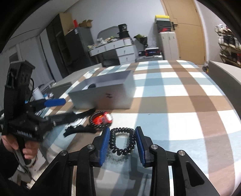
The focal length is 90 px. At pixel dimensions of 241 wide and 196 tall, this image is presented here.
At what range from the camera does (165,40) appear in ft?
3.839

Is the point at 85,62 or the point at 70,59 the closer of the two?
the point at 85,62

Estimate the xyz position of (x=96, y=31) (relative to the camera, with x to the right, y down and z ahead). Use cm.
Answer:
(-68.8, -187.1, 175.2)

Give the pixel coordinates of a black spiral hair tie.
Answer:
(122, 150)

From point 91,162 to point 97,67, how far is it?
0.745 meters

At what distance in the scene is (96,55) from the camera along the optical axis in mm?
1879

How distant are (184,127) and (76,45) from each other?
237.7cm

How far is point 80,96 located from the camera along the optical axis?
0.769ft

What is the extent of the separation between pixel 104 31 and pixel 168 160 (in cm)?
245.8

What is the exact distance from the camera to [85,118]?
9.11 inches

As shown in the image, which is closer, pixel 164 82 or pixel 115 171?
pixel 115 171

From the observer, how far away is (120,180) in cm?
9.6

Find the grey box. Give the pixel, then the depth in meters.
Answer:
[105, 98], 0.216 meters

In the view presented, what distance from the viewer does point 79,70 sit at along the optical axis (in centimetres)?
80.3

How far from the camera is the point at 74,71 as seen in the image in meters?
2.231

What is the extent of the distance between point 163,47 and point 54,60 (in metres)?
2.985

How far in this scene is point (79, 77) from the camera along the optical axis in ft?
1.763

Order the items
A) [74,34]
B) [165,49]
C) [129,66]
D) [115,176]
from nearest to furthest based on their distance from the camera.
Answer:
[115,176]
[129,66]
[165,49]
[74,34]

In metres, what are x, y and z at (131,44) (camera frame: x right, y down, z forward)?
(0.170, -1.178, 1.529)
